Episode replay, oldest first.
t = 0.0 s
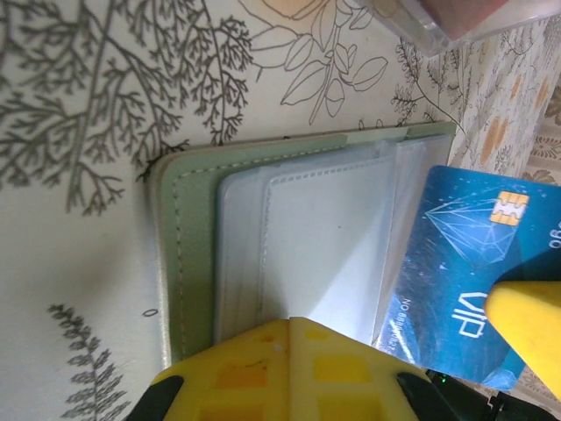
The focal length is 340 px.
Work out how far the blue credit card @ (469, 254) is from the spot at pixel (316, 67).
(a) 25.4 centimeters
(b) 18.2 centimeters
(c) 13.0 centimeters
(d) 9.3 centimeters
d

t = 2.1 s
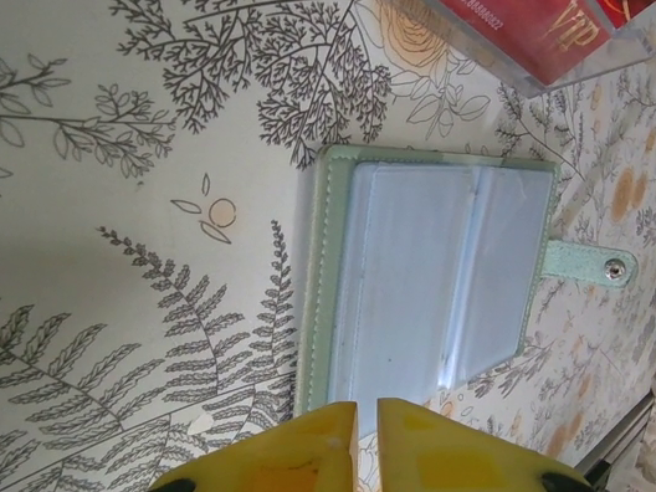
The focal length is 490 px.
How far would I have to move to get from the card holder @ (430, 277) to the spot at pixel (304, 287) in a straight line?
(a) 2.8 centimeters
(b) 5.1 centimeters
b

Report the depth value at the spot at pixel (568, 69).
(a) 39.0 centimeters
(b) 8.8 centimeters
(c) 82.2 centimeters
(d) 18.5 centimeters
d

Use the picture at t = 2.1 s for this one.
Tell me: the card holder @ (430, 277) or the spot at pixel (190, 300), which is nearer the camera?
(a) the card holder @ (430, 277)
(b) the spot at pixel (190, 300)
b

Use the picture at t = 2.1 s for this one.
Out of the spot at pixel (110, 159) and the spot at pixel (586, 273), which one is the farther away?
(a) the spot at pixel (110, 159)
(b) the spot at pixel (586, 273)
b

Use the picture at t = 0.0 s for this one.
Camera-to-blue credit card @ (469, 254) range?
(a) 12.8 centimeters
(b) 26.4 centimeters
a

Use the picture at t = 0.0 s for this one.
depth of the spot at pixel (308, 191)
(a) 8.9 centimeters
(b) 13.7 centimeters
a

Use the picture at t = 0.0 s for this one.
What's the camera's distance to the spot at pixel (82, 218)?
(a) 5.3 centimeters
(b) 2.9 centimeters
a

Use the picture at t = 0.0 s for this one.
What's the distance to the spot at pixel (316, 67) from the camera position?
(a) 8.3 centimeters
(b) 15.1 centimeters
a

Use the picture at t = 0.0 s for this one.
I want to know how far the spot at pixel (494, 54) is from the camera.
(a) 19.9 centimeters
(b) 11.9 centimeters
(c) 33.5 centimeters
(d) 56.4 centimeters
a

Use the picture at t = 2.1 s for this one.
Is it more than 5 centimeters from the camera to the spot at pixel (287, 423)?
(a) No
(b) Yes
b

